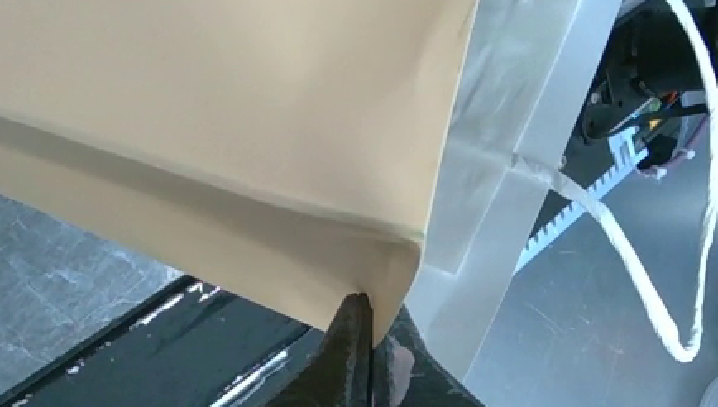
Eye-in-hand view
**Question:** Compared with the spot at (x=629, y=91), is the spot at (x=682, y=310) farther from the camera? Write 1 for yes and 0 for no.
**Answer:** 1

**Question:** depth from camera for the spot at (x=356, y=325)
**Answer:** 4.7 in

**Question:** Give me the range from the camera to the spot at (x=368, y=399).
**Answer:** 3.8 in

**Question:** camera distance: the spot at (x=437, y=392) less than the spot at (x=68, y=305)? Write 1 for yes and 0 for no.
**Answer:** 1

**Question:** Say the depth of the spot at (x=101, y=308).
**Answer:** 13.4 in

